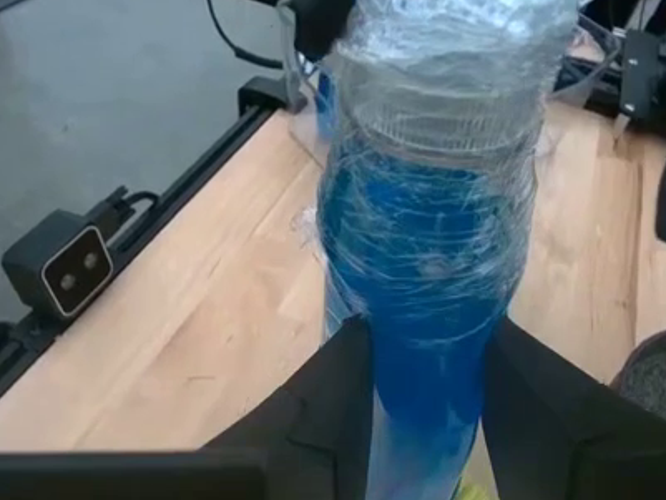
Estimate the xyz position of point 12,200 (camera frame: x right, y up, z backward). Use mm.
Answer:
(-864, 135, -1516)

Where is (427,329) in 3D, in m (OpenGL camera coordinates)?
(0.017, -0.014, -0.094)

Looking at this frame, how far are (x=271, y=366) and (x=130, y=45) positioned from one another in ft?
6.897

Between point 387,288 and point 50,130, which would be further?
point 50,130

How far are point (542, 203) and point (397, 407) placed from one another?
1.267ft

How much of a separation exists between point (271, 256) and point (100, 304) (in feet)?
0.366

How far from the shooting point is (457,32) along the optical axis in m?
0.071

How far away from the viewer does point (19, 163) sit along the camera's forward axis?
161.8 centimetres

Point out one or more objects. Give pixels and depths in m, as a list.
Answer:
- small blue bottle (427, 245): 0.087 m

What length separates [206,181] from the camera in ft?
1.402

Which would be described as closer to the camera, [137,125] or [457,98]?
[457,98]

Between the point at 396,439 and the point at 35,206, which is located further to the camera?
the point at 35,206

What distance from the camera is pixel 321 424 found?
2.49 inches

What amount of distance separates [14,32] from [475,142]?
2.479 meters

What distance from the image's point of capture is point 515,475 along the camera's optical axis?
79 mm

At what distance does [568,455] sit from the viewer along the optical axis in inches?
2.42

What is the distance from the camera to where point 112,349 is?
0.324 m

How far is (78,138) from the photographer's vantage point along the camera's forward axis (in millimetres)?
1714
